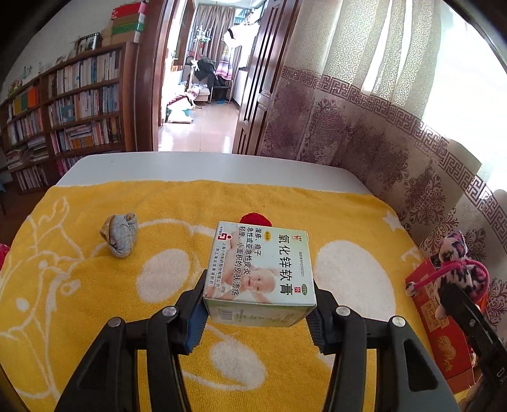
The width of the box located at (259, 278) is 4.9 cm.
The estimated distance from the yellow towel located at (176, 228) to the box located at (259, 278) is 18.6 cm.
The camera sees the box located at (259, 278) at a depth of 8.5 cm.
